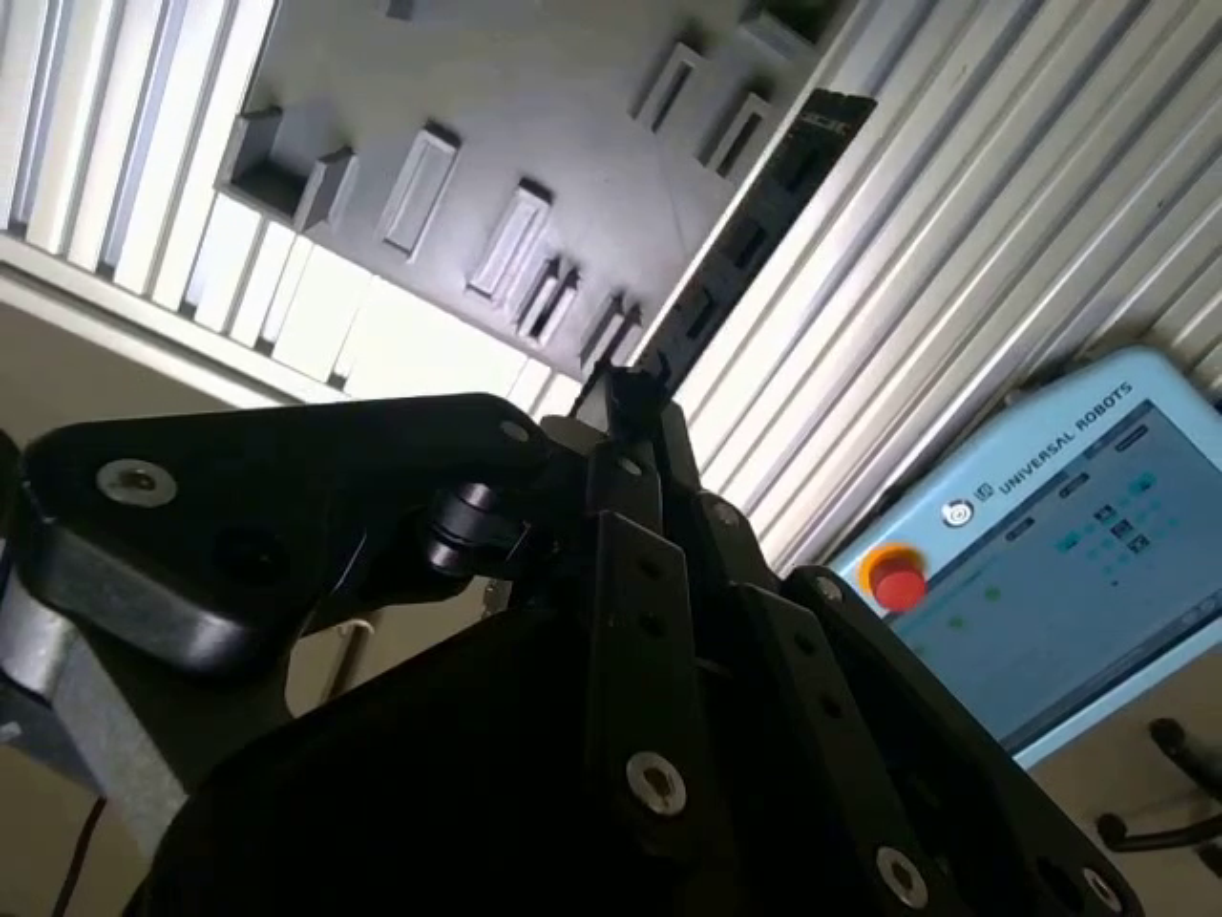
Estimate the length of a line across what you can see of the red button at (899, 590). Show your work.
Actual span ≈ 3.1 cm
Endpoints: (887, 560), (908, 610)
Span in pixels = √((908 − 887)² + (610 − 560)²) = 54 px
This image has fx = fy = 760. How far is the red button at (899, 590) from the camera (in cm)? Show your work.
Distance = focal length × actual span / span in pixels = 760 × 3.1 / 54 = 43.6 cm
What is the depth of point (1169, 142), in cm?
35.1
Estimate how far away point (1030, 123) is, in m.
0.34
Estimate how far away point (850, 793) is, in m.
0.07
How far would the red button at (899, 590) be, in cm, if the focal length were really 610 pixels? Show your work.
Distance = focal length × actual span / span in pixels = 610 × 3.1 / 54 = 35.0 cm
